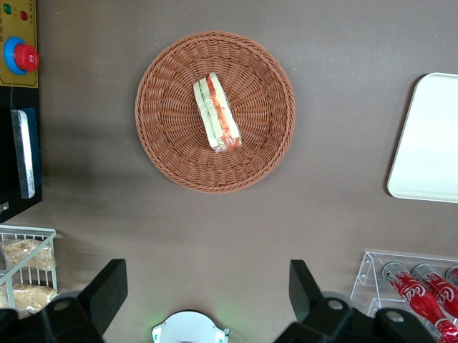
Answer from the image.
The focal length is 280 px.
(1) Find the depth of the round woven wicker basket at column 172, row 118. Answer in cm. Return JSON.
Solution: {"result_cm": 54.8}
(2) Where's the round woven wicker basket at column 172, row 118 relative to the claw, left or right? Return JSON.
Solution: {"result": "left"}
